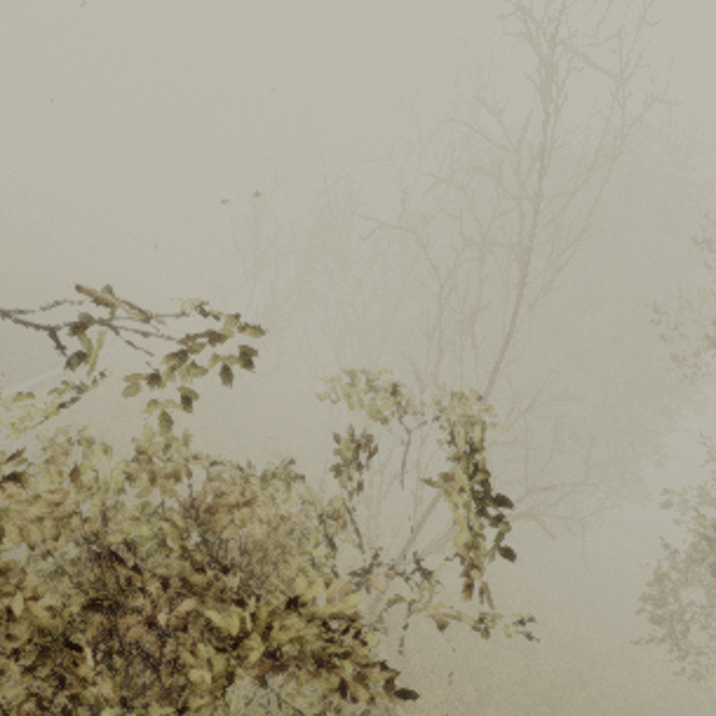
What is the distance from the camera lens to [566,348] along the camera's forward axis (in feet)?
91.3

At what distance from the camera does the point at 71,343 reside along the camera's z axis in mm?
26527

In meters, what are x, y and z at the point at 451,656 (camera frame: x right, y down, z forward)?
(1.89, 6.18, 15.62)

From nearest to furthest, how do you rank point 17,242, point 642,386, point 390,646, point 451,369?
1. point 390,646
2. point 642,386
3. point 451,369
4. point 17,242

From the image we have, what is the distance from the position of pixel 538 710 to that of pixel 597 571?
1747 cm

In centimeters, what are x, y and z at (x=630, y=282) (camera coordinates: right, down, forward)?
(979, -270, 2791)

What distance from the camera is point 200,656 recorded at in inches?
129

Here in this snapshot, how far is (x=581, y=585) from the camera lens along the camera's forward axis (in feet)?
94.9

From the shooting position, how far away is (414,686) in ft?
44.8

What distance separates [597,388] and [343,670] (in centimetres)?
2546

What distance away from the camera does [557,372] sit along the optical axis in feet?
89.3

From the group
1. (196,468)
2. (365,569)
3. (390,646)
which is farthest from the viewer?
(196,468)

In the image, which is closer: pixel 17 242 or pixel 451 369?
pixel 451 369

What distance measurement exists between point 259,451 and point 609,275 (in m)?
14.0

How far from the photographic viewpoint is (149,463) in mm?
4046

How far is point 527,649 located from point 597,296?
14133 millimetres

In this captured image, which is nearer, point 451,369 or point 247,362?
point 247,362

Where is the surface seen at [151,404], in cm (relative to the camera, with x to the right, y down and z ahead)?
(-95, 22, 337)

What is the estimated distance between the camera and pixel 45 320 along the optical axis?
27960 millimetres

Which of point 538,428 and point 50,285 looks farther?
point 50,285

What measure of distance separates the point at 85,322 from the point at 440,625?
1804 millimetres

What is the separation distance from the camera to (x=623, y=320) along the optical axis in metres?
27.6
